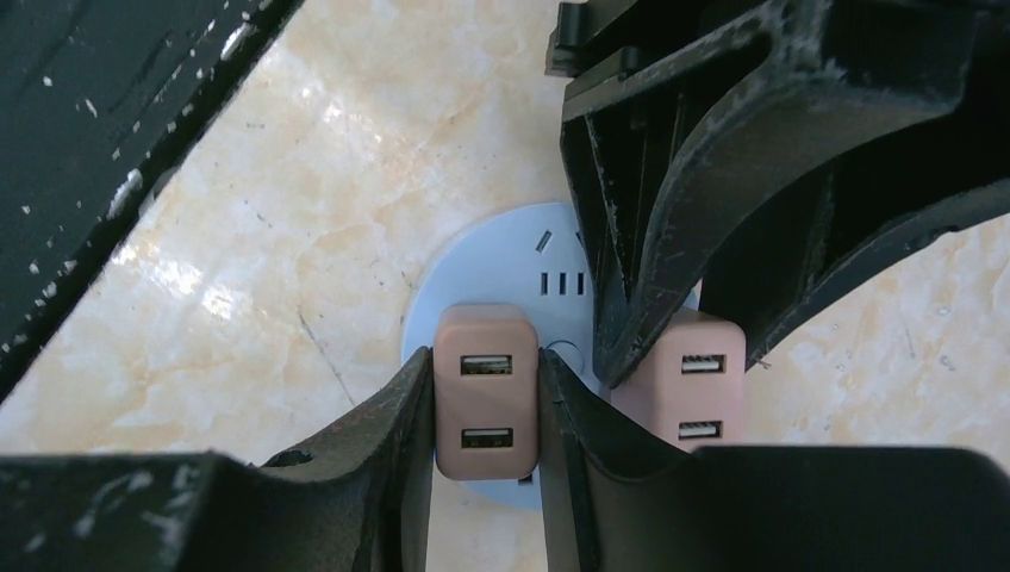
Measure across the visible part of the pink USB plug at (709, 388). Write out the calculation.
Real size: about 3.0 cm
Edges: (651, 350), (743, 411)
Size in the image = sqrt((743 - 651)^2 + (411 - 350)^2) = 110 px
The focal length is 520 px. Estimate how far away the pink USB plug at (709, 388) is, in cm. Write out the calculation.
Depth = focal length * real size / size in the image = 520 * 3.0 / 110 = 14.2 cm
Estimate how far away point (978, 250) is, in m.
0.235
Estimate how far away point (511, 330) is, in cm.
12.3
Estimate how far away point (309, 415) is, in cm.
19.1
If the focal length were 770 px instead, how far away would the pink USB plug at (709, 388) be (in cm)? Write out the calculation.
Depth = focal length * real size / size in the image = 770 * 3.0 / 110 = 21.0 cm
